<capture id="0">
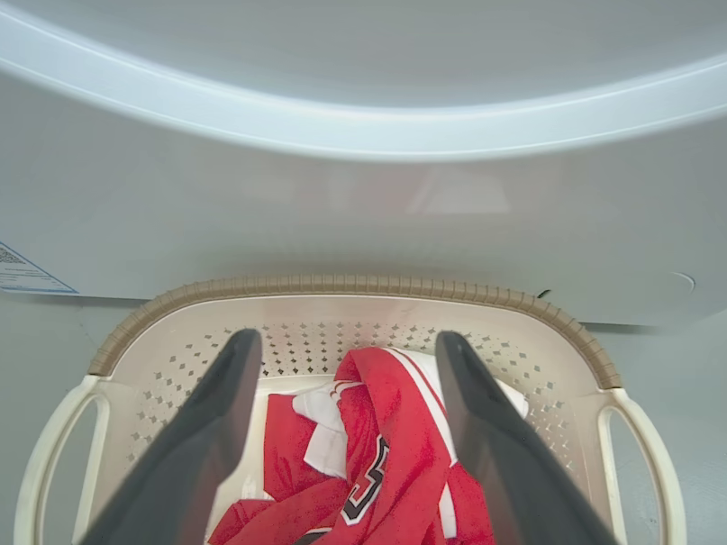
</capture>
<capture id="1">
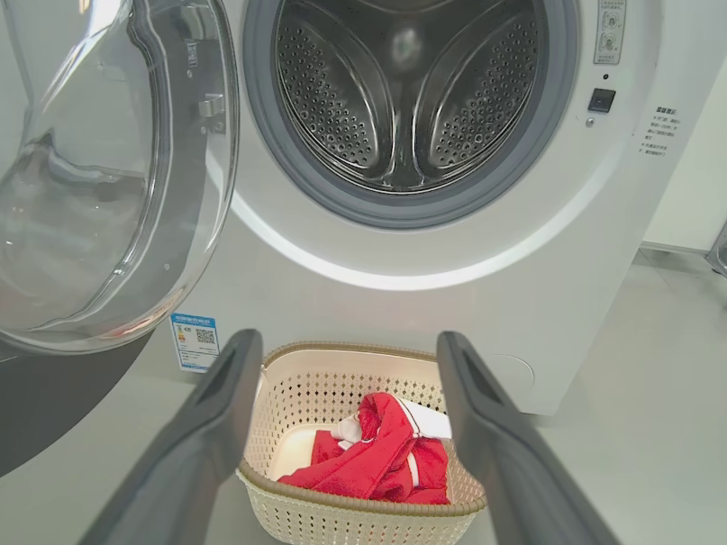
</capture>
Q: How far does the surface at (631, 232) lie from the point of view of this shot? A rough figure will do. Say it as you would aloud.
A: twenty inches
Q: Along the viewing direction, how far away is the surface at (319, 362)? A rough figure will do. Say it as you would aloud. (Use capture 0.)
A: thirteen inches
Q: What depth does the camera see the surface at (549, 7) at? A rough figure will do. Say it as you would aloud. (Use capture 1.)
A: sixteen inches
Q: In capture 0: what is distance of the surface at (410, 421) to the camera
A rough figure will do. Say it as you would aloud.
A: eleven inches
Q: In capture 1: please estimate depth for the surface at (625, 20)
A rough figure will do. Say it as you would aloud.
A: sixteen inches
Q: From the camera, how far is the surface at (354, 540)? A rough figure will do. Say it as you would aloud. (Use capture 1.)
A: eighteen inches
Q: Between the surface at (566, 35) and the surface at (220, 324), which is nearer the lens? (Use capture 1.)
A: the surface at (566, 35)
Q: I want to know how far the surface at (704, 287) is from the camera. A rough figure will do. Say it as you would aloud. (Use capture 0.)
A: twelve inches
